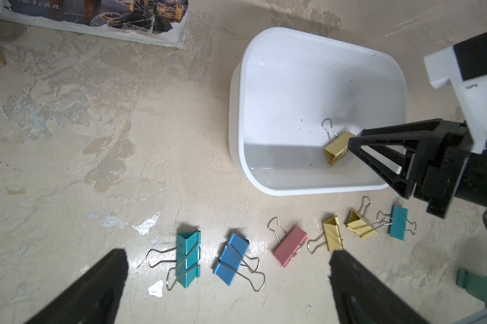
left shift needed to align gripper with the pink clip @ [294, 240]?
nope

From the fingertips, how far forward (along the gripper axis) is the pink clip @ [294, 240] in cm? A rough figure will do.
approximately 14 cm

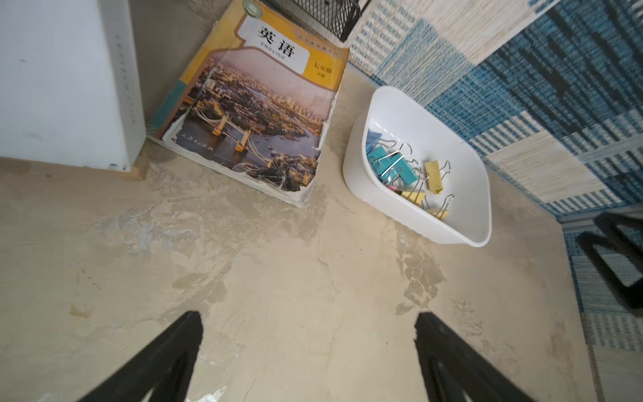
left shift needed to align gripper with the white storage box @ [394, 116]?
nope

From the fingertips, how far forward (along the gripper axis) is the white storage box in cm? A rough figure will do.
approximately 30 cm

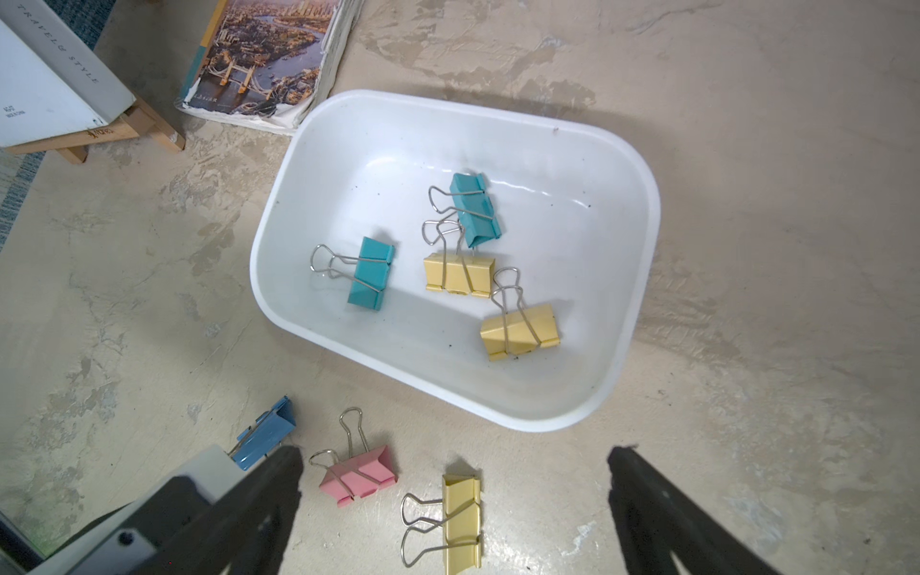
left shift needed to align gripper with the small teal metal binder clip @ [474, 208]?
nope

From the fingertips, how far forward (along the gripper axis) is the yellow binder clip @ [461, 523] in cm? A rough figure will do.
approximately 7 cm

